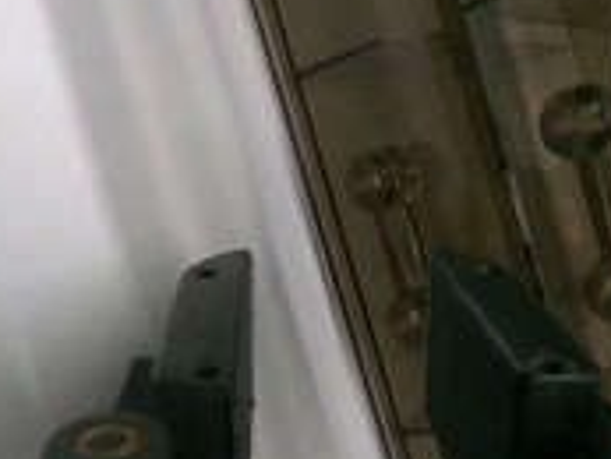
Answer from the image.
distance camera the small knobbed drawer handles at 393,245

About 5.4 inches.

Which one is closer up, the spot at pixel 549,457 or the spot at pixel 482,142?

The spot at pixel 549,457.

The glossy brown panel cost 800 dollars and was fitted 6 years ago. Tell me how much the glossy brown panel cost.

800 dollars

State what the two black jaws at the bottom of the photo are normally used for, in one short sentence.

They are used to grip and hold objects.

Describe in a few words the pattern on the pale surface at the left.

Soft, blurry light and grey streaks

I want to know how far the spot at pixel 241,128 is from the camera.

About 5.4 inches.

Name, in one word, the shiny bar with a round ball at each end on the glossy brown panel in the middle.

Handle

